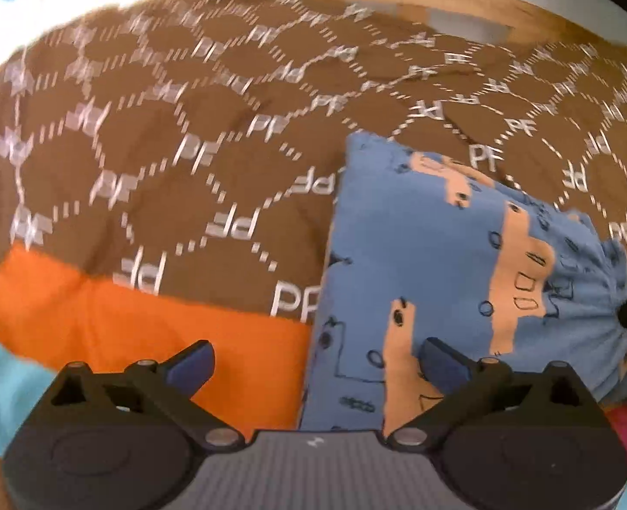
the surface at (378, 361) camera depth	0.133 metres
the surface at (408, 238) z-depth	0.157 metres
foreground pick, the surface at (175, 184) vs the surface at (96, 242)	The surface at (96, 242)
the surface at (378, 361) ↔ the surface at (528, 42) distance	0.514 metres
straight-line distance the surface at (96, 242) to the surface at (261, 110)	0.175 metres
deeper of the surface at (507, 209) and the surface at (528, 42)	The surface at (528, 42)
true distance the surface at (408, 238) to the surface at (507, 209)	0.066 metres
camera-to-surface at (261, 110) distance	0.262 metres
